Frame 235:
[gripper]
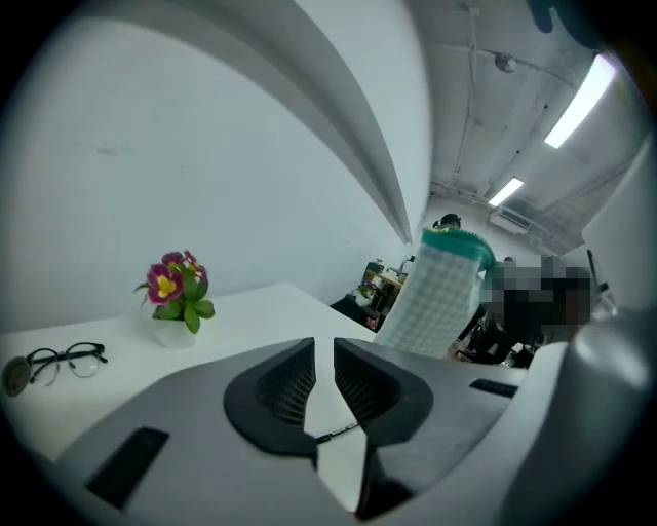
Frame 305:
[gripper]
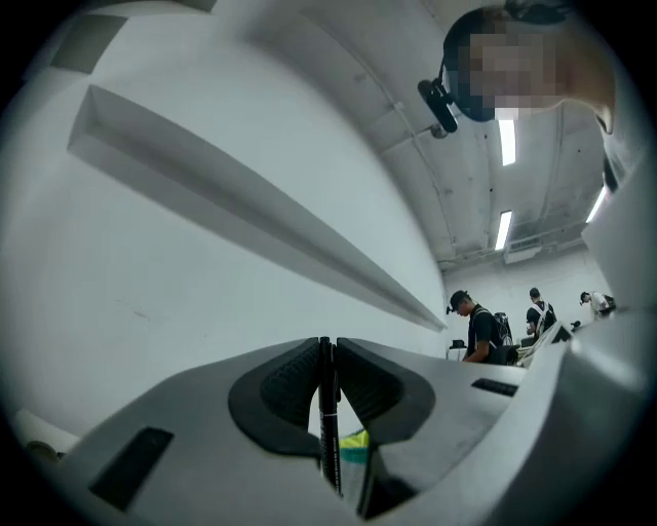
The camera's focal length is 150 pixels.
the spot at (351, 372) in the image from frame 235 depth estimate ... 8 centimeters.
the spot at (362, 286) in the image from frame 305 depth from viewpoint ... 95 centimeters.
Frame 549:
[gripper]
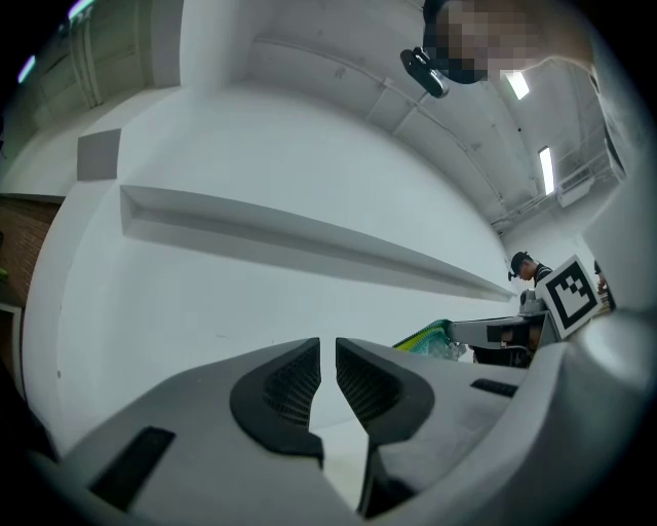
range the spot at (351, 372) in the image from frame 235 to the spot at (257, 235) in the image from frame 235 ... 49 centimeters.
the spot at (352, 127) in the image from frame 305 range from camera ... 123 centimeters.
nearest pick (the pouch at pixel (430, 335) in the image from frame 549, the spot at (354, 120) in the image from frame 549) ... The pouch at pixel (430, 335) in the image from frame 549.
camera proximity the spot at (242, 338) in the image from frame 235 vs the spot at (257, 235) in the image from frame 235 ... The spot at (242, 338) in the image from frame 235.
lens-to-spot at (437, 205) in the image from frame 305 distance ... 224 centimeters.
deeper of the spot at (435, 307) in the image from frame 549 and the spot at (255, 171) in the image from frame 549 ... The spot at (435, 307) in the image from frame 549.
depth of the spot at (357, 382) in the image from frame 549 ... 7 centimeters.
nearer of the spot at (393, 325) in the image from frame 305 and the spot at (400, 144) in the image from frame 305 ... The spot at (393, 325) in the image from frame 305.
